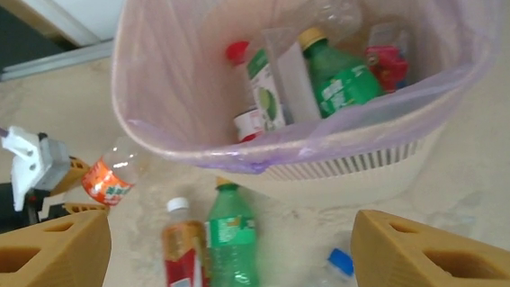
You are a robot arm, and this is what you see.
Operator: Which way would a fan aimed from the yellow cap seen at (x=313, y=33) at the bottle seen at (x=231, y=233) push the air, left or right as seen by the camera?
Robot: left
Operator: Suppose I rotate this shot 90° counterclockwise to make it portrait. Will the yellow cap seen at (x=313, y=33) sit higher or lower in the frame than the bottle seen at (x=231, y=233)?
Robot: higher
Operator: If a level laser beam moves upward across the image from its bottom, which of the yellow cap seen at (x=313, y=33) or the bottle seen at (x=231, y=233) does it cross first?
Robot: the bottle
